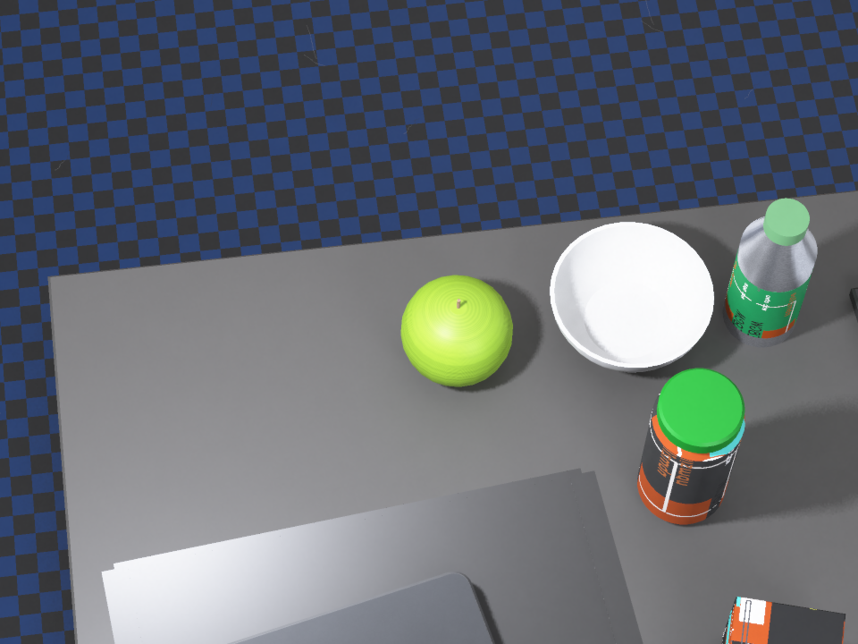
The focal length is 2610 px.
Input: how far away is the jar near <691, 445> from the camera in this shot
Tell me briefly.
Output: The depth of the jar near <691, 445> is 1.72 metres.
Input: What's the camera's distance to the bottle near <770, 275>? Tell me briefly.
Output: The bottle near <770, 275> has a depth from the camera of 1.81 metres.
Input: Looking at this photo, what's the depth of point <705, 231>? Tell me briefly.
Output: The camera is separated from point <705, 231> by 1.94 metres.
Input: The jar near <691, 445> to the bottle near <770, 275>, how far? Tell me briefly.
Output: Going straight from the jar near <691, 445> to the bottle near <770, 275> covers 0.16 metres.
